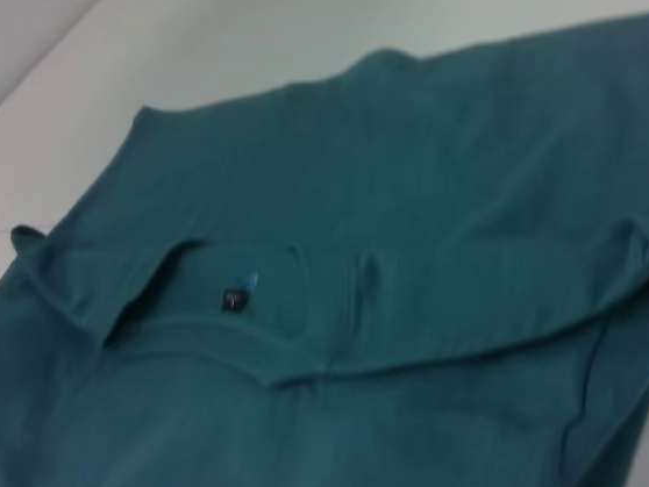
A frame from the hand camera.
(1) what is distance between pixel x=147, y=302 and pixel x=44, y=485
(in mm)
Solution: My estimate is 128 millimeters.
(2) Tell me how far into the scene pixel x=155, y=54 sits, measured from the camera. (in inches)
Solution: It's 33.7 inches away.
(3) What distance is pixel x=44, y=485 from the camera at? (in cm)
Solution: Estimated at 39.2 centimeters.
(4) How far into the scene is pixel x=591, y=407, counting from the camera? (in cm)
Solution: Estimated at 27.2 centimeters.
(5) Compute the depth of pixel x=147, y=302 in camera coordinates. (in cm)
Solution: That's 47.3 centimeters.
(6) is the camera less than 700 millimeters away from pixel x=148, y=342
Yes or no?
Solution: Yes.
